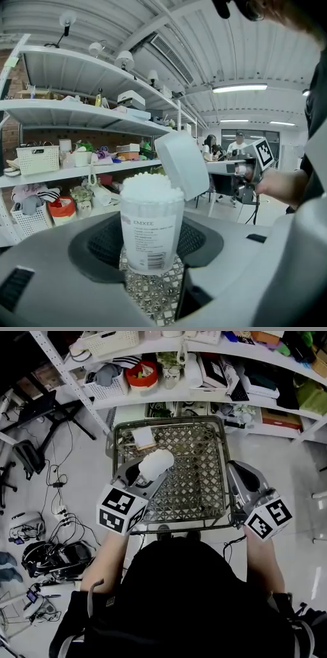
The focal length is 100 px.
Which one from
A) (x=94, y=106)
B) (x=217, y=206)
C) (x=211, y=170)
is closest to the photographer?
(x=211, y=170)

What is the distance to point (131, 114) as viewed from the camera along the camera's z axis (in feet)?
2.41

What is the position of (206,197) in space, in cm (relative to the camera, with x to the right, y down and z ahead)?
(108.7, 83.6, 233.2)

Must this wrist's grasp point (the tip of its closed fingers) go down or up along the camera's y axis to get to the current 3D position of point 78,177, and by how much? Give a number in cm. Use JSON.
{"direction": "down", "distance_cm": 11.4}

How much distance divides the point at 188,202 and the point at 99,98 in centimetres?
227.6

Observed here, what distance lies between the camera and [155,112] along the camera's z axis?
989 millimetres

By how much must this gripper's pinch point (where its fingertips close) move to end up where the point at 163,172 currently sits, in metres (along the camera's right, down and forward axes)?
(0.016, 0.073, 1.205)

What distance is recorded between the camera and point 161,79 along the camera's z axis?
150.4cm

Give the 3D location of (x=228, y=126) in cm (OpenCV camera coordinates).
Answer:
(359.0, -196.9, 475.7)

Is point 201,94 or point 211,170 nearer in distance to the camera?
point 211,170

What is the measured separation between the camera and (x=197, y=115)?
3.30 meters

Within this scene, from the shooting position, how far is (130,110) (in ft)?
2.37

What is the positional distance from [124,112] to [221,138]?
571.7cm

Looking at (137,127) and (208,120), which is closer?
(137,127)

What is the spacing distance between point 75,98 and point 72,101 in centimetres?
36.3

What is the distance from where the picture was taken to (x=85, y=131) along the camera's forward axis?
0.88 metres

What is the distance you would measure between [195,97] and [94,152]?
3.25 meters

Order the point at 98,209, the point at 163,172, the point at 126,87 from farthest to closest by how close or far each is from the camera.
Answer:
the point at 163,172 > the point at 126,87 > the point at 98,209

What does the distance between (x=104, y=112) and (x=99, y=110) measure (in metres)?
0.04

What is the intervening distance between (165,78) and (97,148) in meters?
1.73

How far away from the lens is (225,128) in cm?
485.0

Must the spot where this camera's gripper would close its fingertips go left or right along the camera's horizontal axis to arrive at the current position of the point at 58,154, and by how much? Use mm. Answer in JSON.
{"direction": "left", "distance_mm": 555}

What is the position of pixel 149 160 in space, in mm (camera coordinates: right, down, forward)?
(-149, -30, 998)

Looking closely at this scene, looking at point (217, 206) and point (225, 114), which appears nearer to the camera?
point (217, 206)

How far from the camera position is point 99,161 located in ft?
1.94

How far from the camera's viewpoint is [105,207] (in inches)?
22.60

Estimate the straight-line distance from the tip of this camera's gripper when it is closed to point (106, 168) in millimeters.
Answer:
633
